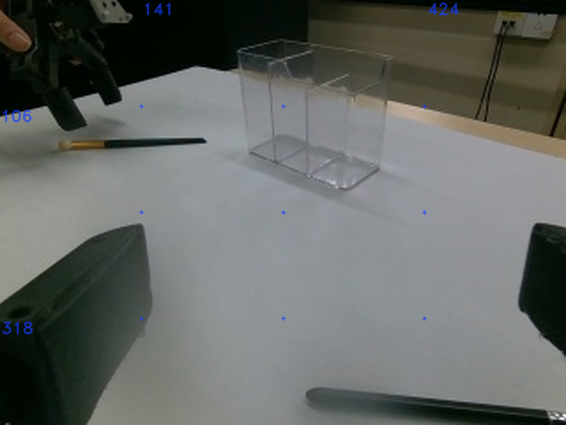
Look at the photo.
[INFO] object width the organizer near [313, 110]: 133 mm
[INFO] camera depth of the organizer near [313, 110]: 309 mm
